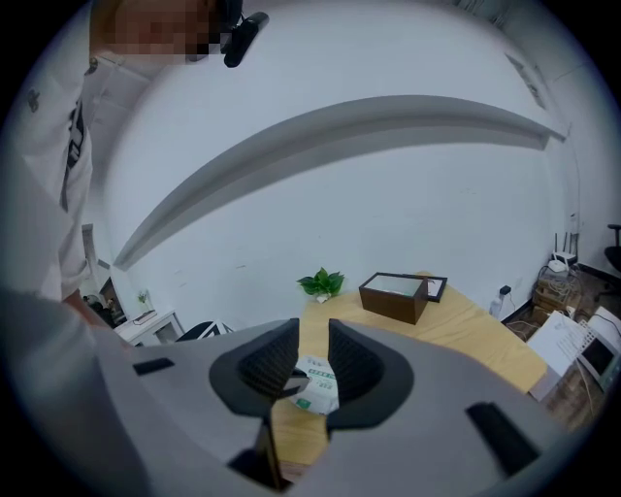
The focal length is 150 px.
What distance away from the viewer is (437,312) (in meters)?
0.361

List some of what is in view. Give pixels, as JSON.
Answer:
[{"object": "pack", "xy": [315, 389]}]

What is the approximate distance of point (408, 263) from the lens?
0.625 meters

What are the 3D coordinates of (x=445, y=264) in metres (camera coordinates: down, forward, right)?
(0.084, 0.593, 0.682)

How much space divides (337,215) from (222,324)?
0.585 m

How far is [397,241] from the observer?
2.025ft

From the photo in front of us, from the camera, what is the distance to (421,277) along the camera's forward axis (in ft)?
1.386

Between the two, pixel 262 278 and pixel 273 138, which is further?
pixel 262 278

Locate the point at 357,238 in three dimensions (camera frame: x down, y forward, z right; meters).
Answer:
(-0.044, 0.644, 0.205)

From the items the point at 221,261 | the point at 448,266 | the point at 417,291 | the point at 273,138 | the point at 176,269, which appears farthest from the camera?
the point at 176,269

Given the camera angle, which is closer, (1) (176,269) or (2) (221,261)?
(2) (221,261)

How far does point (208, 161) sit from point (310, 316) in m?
0.822

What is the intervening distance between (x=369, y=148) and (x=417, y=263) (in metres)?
0.586

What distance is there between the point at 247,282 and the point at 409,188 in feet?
3.136

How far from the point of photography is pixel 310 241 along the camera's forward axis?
681mm

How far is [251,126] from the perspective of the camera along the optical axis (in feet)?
1.529

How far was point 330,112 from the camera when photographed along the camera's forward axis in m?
0.443

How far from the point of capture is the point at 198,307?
0.906 meters
